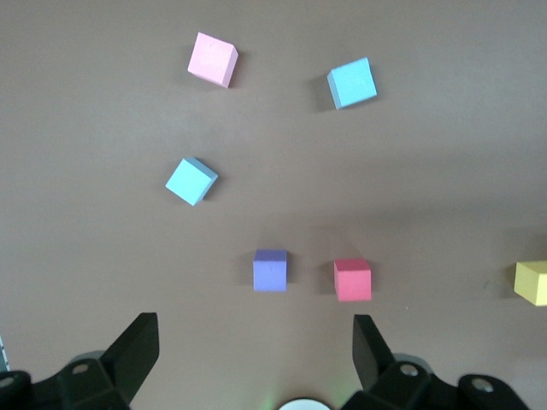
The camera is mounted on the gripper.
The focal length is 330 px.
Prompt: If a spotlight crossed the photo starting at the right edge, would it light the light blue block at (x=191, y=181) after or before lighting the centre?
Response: after

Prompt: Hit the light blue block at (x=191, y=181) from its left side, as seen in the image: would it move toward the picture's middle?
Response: yes

